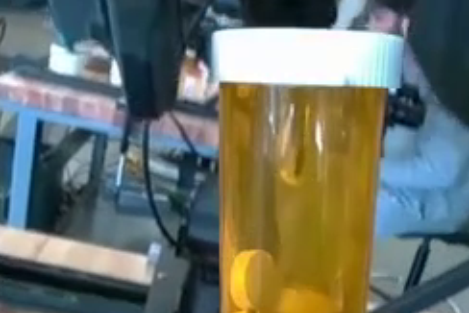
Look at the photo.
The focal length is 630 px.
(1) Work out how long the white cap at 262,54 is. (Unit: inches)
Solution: ~1.0 inches
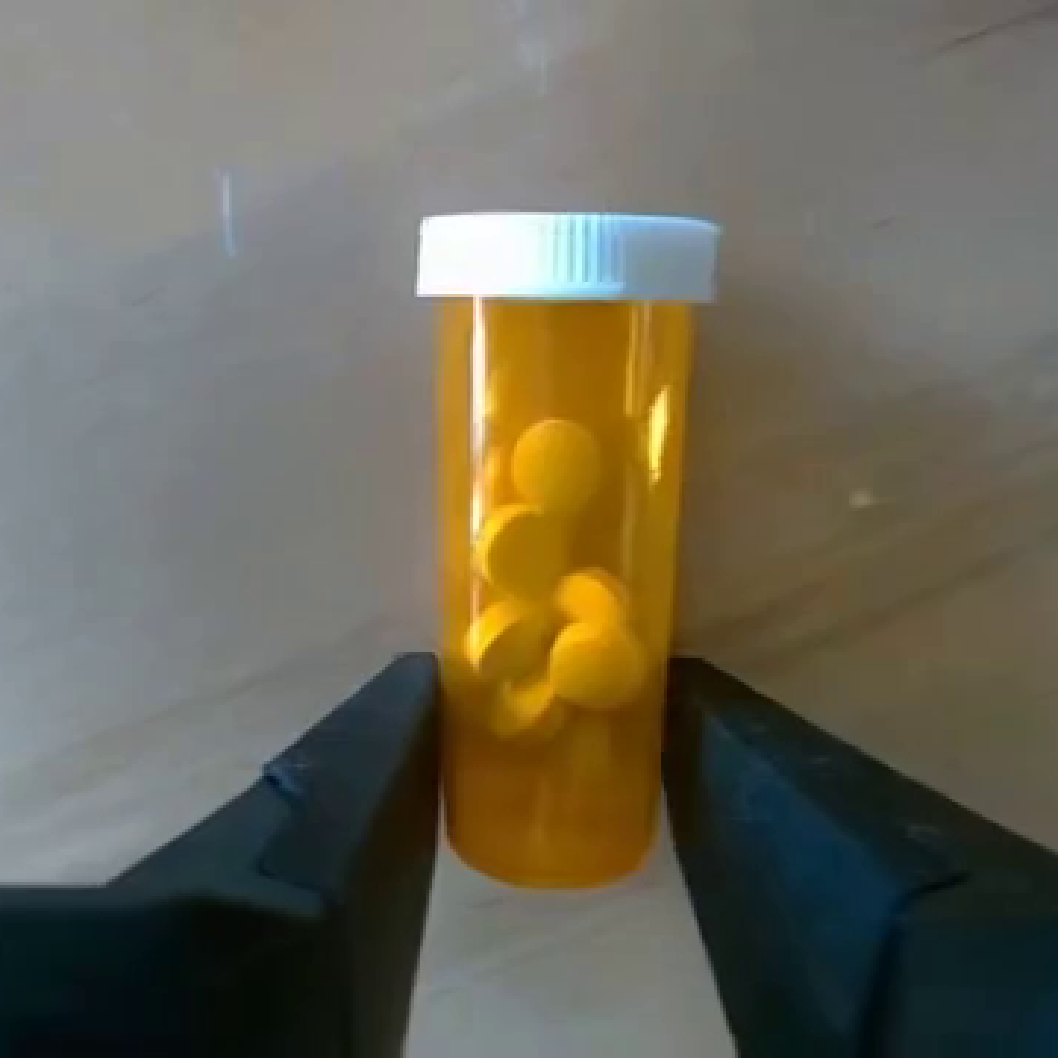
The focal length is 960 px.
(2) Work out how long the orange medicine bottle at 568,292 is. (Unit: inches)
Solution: ~2.5 inches
